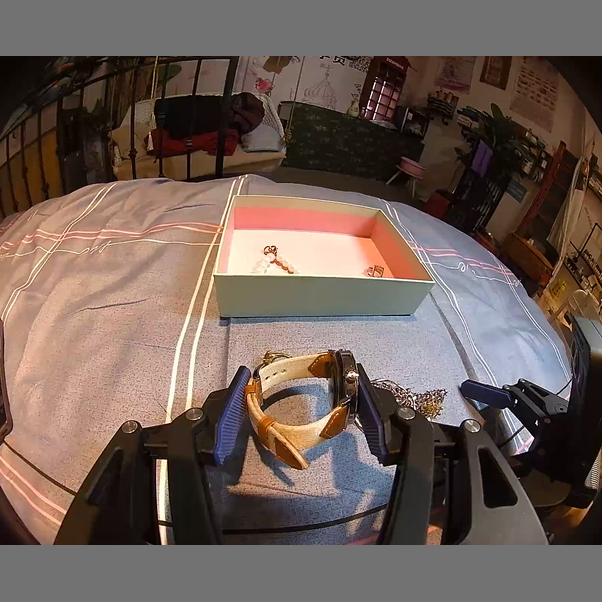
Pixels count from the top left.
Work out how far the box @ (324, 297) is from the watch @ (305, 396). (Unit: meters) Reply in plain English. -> About 0.080 m.
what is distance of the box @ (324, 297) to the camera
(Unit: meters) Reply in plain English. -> Roughly 0.191 m.
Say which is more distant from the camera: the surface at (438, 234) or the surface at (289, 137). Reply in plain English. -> The surface at (289, 137), I'd say.
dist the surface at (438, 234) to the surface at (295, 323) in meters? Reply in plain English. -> That's roughly 0.400 m.
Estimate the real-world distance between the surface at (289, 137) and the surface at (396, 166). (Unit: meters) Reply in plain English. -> That's roughly 1.758 m.
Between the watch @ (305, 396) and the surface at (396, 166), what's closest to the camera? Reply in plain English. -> The watch @ (305, 396).
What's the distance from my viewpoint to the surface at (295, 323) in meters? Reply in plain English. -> I'd estimate 0.200 m.
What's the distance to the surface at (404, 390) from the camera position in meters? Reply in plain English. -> I'd estimate 0.167 m.
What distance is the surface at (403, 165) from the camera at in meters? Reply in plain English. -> Roughly 2.266 m.
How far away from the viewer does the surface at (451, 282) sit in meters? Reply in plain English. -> Roughly 0.305 m from the viewpoint.
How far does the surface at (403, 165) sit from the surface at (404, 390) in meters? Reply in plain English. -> Roughly 2.930 m.
